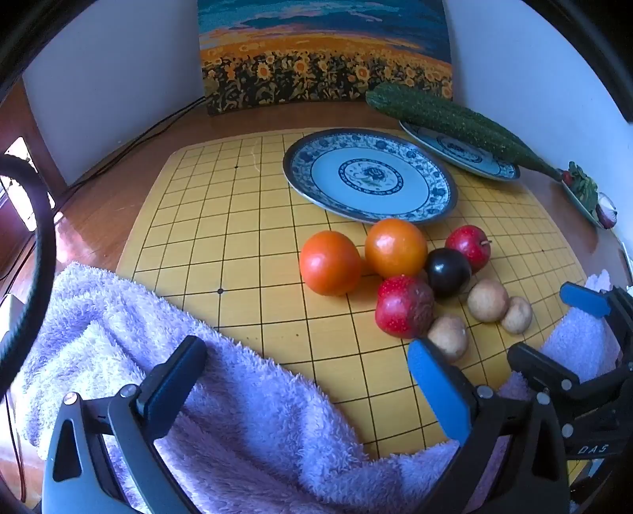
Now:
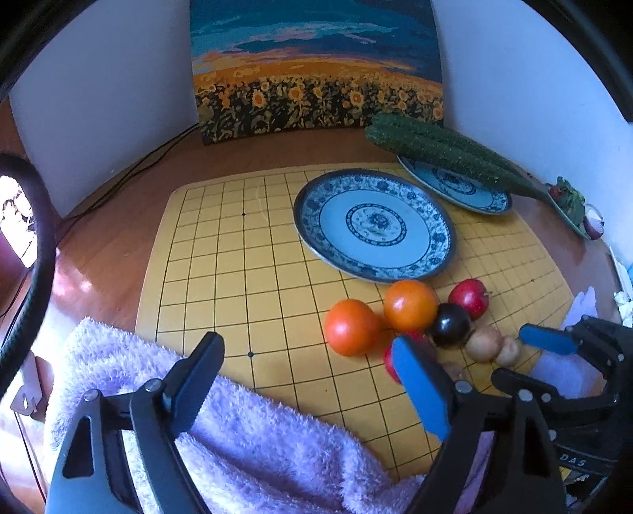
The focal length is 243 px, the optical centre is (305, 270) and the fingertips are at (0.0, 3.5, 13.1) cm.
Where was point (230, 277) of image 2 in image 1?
[213, 219]
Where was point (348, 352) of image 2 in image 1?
[323, 289]
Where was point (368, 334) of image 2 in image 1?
[346, 268]
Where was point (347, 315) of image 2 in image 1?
[322, 248]
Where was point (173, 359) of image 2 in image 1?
[142, 294]
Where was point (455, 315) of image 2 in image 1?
[451, 261]
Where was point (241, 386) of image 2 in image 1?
[202, 323]
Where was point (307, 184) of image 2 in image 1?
[301, 139]
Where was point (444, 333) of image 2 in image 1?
[440, 284]
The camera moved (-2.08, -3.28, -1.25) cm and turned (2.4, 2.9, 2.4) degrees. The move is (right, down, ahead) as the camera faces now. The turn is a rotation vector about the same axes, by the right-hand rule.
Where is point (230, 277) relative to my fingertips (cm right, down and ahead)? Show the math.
Same point in image 1: (213, 219)
Lens distortion: too large to triangulate
Depth ≈ 17.8 cm
Right of the camera ≈ -5.7 cm
Down from the camera ≈ 0.6 cm
Offset = (right, down, depth) - fingertips = (-5.7, 0.6, 17.8) - (0.0, 3.5, 13.1) = (-5.7, -2.9, 4.7) cm
Between the fingers? no
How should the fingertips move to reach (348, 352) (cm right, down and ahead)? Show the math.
Same point in image 1: (323, 289)
Lens distortion: too large to triangulate
Depth ≈ 12.8 cm
Right of the camera ≈ 2.4 cm
Down from the camera ≈ 4.6 cm
Offset = (right, down, depth) - fingertips = (2.4, 4.6, 12.8) - (0.0, 3.5, 13.1) = (2.4, 1.1, -0.3) cm
Between the fingers? maybe
